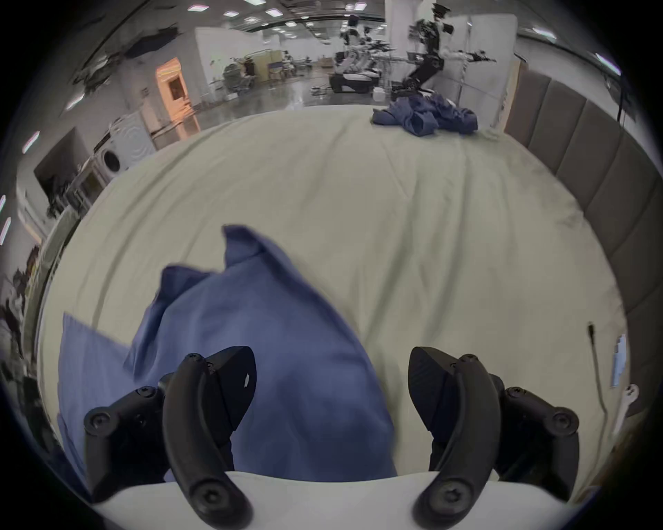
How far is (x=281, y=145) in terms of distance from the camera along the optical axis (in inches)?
11.55

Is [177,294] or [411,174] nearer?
[177,294]

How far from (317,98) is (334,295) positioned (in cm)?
350.1

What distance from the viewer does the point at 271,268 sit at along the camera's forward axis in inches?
7.24

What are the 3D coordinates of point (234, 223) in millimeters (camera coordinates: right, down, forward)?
(-102, -44, 189)

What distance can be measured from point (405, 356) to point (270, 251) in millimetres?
140

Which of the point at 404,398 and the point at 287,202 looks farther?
the point at 287,202

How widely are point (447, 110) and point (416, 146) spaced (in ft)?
0.811

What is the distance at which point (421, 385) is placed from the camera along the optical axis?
0.375 ft

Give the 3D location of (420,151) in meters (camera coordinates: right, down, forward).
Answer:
(0.144, -0.184, 0.263)

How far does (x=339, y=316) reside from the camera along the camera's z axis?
0.437 feet

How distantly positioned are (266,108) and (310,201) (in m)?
3.269

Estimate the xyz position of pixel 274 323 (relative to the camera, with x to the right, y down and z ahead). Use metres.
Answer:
(-0.049, 0.050, 0.161)

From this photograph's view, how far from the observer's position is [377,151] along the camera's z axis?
26.1 centimetres

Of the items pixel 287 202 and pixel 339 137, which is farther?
pixel 339 137

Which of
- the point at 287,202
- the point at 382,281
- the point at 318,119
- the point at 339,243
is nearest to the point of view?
the point at 382,281

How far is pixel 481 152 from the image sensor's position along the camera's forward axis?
282 mm

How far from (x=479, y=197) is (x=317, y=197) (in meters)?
0.207

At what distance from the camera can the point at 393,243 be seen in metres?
0.163

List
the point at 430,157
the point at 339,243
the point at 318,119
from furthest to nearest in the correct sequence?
the point at 318,119 → the point at 430,157 → the point at 339,243

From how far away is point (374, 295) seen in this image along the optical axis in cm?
13.8

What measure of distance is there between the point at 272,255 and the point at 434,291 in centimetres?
14.2

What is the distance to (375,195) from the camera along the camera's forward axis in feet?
0.654
